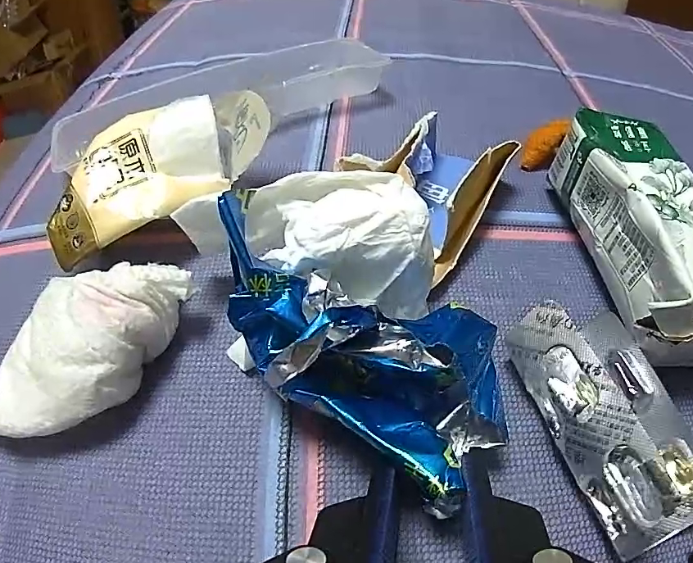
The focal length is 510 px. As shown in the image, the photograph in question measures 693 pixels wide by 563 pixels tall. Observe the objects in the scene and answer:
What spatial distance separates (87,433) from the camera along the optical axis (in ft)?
0.446

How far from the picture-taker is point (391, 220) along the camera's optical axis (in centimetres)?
13.1

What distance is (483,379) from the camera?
11.9 centimetres

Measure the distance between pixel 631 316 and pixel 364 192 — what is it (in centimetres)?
9.2

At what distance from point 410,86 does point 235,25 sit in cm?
17.4

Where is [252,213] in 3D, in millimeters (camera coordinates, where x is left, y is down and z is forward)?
(27, -19, 141)

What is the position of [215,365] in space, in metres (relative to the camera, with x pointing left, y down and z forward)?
(0.041, 0.025, 0.151)

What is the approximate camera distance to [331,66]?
10.96 inches

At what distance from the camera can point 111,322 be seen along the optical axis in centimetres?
13.3

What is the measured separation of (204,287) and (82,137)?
0.128 metres

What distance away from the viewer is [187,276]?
0.488 feet

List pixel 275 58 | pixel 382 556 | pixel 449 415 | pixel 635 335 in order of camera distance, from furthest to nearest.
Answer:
pixel 275 58, pixel 635 335, pixel 449 415, pixel 382 556

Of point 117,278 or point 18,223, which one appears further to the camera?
point 18,223

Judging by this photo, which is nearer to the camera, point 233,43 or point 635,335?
point 635,335

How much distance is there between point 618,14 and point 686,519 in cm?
54.1

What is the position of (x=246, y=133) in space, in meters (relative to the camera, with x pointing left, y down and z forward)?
(0.038, -0.055, 0.182)

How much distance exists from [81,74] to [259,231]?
91.59 inches

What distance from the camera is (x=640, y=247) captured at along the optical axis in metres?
0.141

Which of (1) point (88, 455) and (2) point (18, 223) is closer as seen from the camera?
(1) point (88, 455)

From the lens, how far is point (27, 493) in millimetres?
122

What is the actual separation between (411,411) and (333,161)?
0.451ft

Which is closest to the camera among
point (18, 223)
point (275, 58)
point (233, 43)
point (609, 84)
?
point (18, 223)

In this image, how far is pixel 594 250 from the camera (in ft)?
0.553
